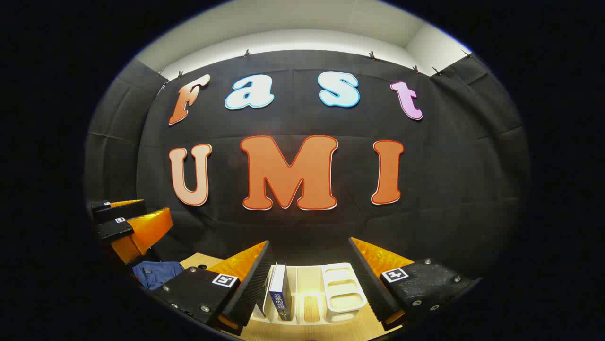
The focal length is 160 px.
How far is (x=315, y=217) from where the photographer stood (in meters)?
0.594

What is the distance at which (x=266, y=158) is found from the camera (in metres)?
0.569

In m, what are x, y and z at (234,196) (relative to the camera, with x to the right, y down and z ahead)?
(-0.283, 0.104, 0.579)

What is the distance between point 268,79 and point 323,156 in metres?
0.559

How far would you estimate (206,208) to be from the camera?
578mm

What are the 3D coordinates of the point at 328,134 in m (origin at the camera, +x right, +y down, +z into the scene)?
(0.102, -0.183, 0.601)

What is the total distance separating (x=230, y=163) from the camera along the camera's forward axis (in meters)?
0.573

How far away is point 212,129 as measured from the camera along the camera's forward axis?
0.587 m

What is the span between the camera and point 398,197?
62.0cm

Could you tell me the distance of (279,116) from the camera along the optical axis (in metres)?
0.607

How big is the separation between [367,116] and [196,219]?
1.001m

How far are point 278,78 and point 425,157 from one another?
3.041ft

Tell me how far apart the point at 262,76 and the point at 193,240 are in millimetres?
1081

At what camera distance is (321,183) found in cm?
58.3
